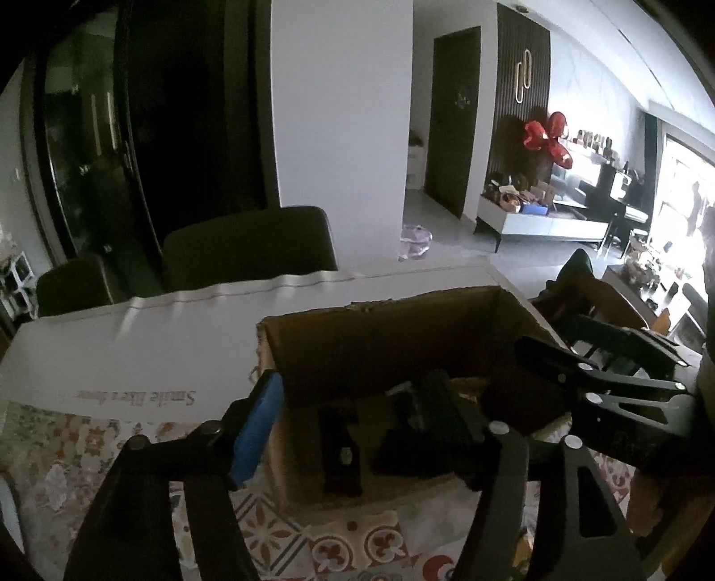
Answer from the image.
Prompt: Looking at this photo, is the spot at pixel (362, 346) or the spot at pixel (471, 478) farther from where the picture was taken?
Response: spot at pixel (362, 346)

Prompt: So how far away from us is the spot at pixel (463, 301) in this picture? Report lengths in inches. No need to be exact. Just the number.
Response: 10

Prompt: What's the range from the camera to the spot at pixel (304, 331)? Report lengths in inches. No need to be exact. Just the number.
Response: 9

Prompt: Is the spot at pixel (497, 116) more remote from the camera than the spot at pixel (468, 328)?
Response: yes

Prompt: Camera-to-spot at pixel (357, 253) range? Report lengths in inches. No need to be exact. Just the number.
Response: 56

Prompt: Work out how far the spot at pixel (468, 328) is from the spot at pixel (362, 346). Report lengths in inches. No need to be exact. Just the number.
Response: 5

